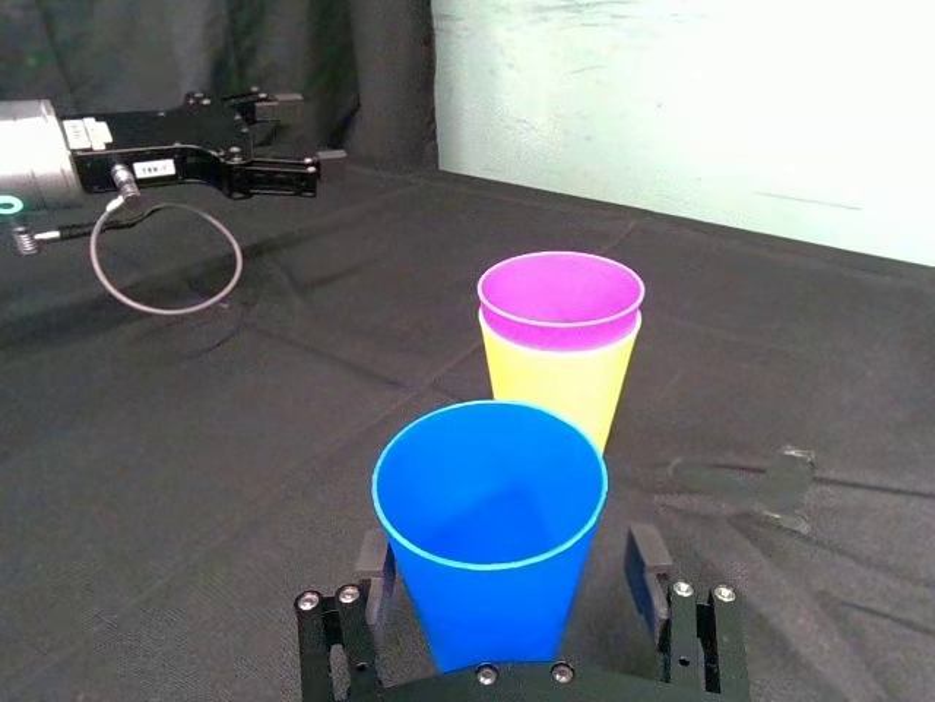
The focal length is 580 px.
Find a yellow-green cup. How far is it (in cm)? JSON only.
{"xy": [555, 388], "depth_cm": 21.5}
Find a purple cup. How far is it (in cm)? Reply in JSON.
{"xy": [558, 299], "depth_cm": 25.7}
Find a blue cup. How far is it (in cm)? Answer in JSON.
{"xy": [490, 536], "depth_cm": 21.2}
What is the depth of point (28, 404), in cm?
32.9
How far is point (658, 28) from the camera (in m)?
0.72
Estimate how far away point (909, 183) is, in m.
0.62
